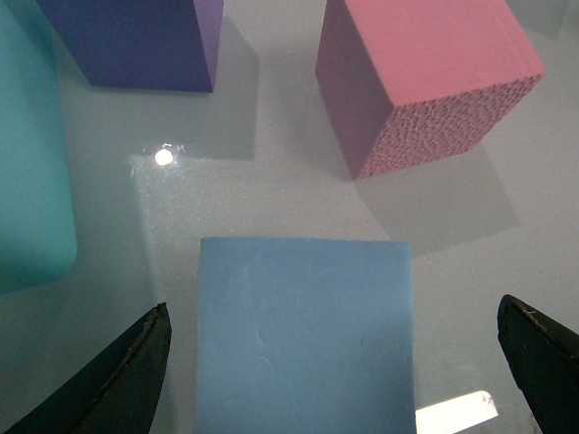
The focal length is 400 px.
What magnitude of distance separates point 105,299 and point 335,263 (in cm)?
10.8

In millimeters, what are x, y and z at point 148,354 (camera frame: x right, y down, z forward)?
(-30, 30, 86)

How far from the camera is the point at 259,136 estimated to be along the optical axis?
0.20 m

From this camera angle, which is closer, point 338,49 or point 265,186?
point 338,49

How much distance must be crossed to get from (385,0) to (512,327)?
117mm

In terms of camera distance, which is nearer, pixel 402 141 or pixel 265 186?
pixel 402 141

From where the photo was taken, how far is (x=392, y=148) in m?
0.16

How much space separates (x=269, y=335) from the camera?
0.10m

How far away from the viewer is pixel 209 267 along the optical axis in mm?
109

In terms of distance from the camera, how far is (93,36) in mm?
160

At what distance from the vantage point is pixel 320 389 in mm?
100

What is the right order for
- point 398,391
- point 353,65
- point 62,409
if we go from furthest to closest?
point 353,65 > point 398,391 > point 62,409

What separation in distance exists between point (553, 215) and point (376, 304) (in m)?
0.14

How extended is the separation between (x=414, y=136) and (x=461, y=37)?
37mm

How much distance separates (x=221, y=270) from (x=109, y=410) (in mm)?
45

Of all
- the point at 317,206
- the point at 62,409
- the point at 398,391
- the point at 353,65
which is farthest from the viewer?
the point at 317,206

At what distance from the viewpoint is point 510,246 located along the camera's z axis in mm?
187

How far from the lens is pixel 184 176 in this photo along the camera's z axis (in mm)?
187

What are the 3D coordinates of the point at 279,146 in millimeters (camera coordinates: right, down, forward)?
(-5, -34, 195)

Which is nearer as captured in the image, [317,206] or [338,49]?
[338,49]

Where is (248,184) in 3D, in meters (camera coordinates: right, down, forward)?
(-0.019, -0.015, 0.188)

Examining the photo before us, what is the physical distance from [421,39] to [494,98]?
0.03 metres

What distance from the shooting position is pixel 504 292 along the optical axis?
7.08 inches
